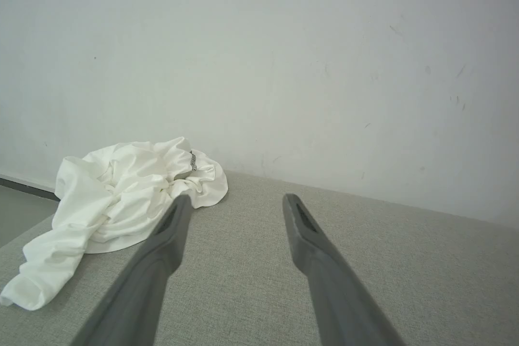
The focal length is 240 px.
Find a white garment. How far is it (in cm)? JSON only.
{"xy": [117, 189], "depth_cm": 33.1}
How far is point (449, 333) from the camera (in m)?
0.22
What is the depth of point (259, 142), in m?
0.66
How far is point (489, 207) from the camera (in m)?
0.55
